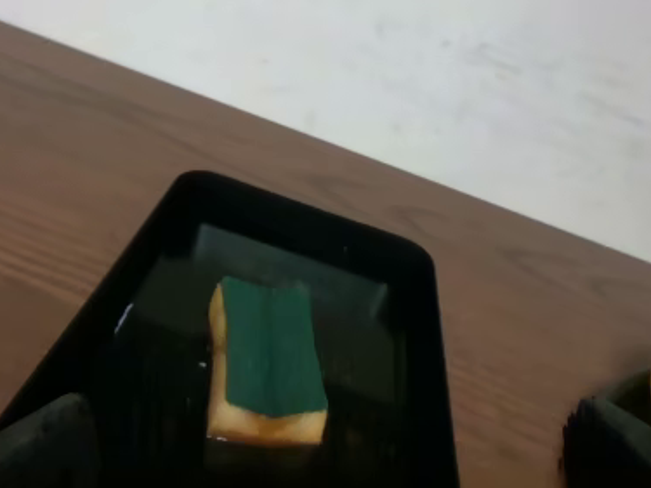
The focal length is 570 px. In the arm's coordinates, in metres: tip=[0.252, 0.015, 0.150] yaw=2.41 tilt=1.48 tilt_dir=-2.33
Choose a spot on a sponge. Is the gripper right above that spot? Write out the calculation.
Sponge: pixel (268, 402)
Where the gripper would land: below the picture
Gap right in the picture ≈ 0.016 m
Gap up in the picture ≈ 0.122 m
Picture right, in the arm's axes = (cos(yaw), sin(yaw)) = (cos(2.41), sin(2.41)) = (-0.744, 0.668)
Picture up, in the arm's axes = (-sin(yaw), cos(yaw)) = (-0.668, -0.744)
Move = gap right * picture right + gap up * picture up = 0.016 * (-0.744, 0.668) + 0.122 * (-0.668, -0.744) = (-0.093, -0.080) m
New position = tip + move = (0.252, 0.015) + (-0.093, -0.080) = (0.159, -0.065) m
Length of the move = sqrt((-0.093)^2 + (-0.080)^2) = 0.123 m
Lined up (within 0.02 m)? 0.123 >= 0.02, so no
